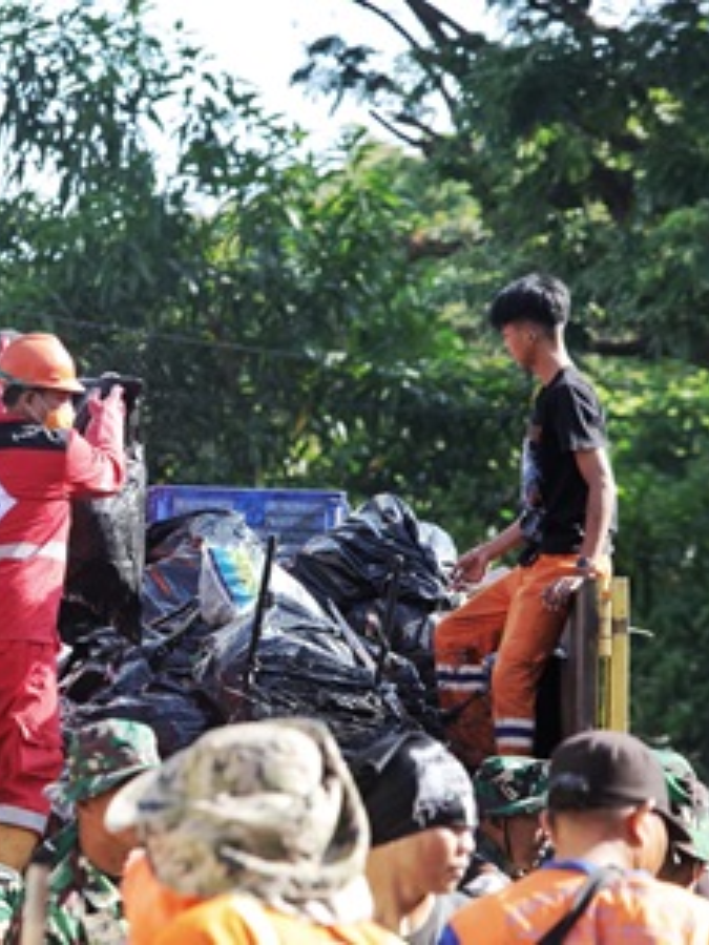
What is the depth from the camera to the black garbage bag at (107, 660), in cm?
1672.2
